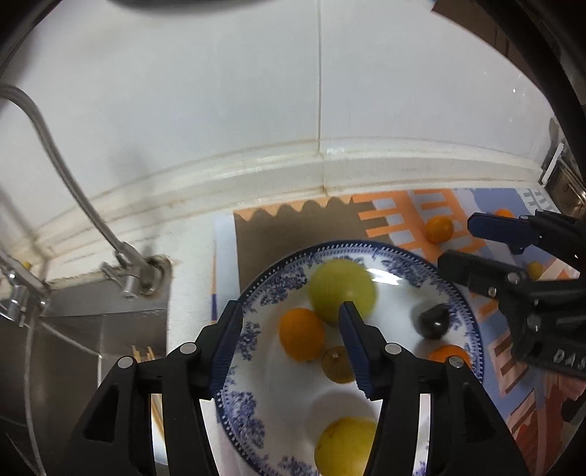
<question>Between the spot at pixel column 196, row 293 and the spot at pixel column 111, row 349, what's the distance in cm?</question>
<answer>12.8 cm</answer>
<question>Guess how far the spot at pixel column 106, row 284 is from the lens. [cm]</question>
<answer>21.2 cm</answer>
<question>Say whether the spot at pixel column 373, row 300 sits closer to the lens than the spot at pixel column 196, row 293 does.</question>
<answer>yep</answer>
